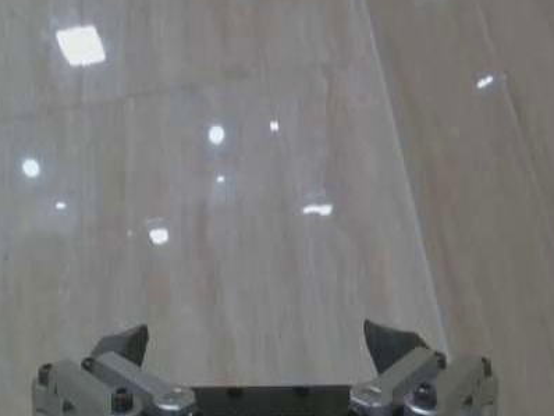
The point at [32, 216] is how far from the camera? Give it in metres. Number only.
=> 0.566
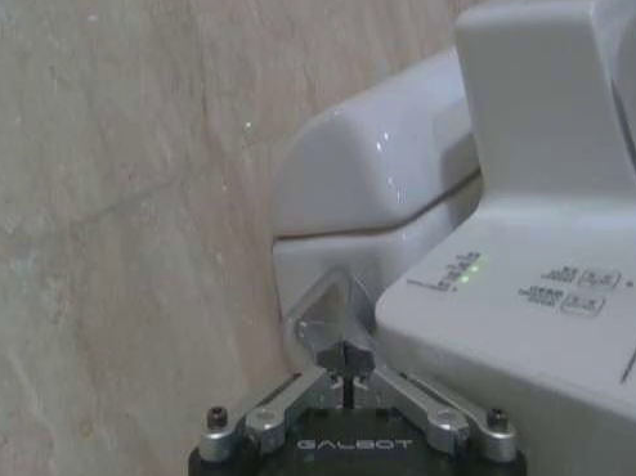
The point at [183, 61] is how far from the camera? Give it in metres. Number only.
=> 0.365
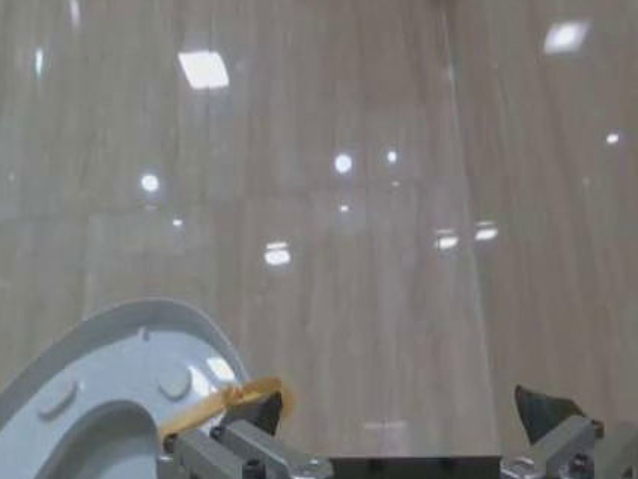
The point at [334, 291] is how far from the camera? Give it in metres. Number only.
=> 0.793
